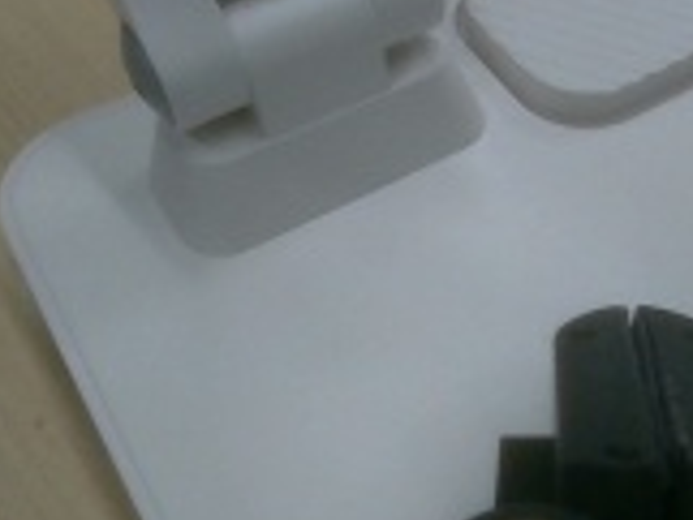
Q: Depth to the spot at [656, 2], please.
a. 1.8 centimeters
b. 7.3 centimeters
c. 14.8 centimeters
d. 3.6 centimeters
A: c. 14.8 centimeters
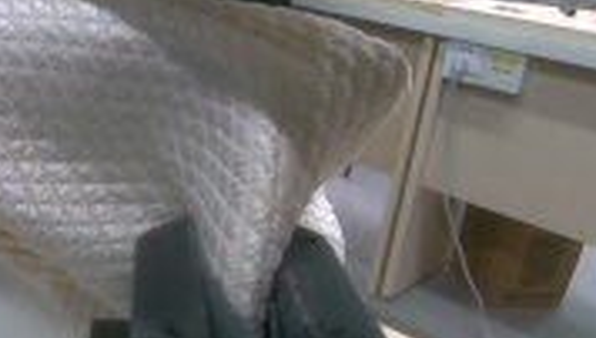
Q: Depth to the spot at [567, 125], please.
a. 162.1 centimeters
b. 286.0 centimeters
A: a. 162.1 centimeters
